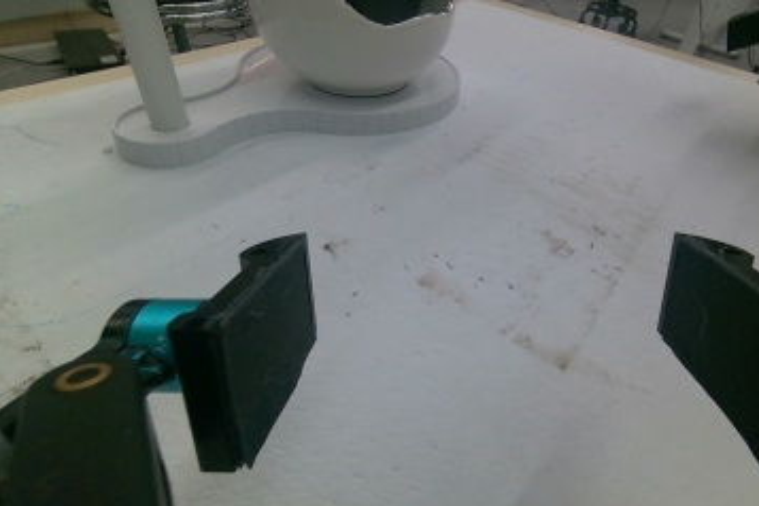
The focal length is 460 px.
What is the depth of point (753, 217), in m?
0.289
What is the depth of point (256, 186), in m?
0.255
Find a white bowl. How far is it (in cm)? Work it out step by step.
Position in the image: (358, 56)
Endpoints: (271, 47), (441, 47)
Apparent size = 441 - 271 = 170 px
Actual size: about 11.0 cm
Distance = focal length * actual size / apparent size = 460 * 11.0 / 170 = 29.8 cm
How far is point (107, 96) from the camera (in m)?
0.315
